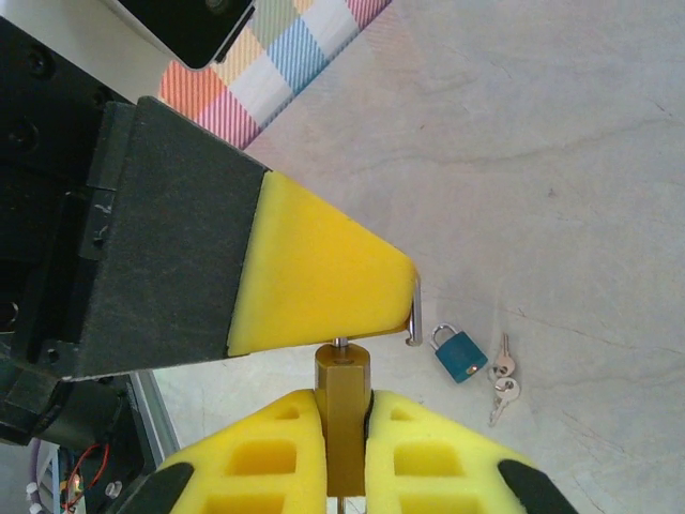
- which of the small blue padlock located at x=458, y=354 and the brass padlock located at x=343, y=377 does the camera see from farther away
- The small blue padlock.
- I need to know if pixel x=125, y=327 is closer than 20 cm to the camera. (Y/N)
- Y.
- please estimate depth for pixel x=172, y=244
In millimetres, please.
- 79 mm.
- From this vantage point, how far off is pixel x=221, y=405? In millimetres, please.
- 367 mm.
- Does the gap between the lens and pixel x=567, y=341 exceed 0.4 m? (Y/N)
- N.
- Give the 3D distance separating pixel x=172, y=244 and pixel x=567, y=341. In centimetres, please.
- 24.3 cm.
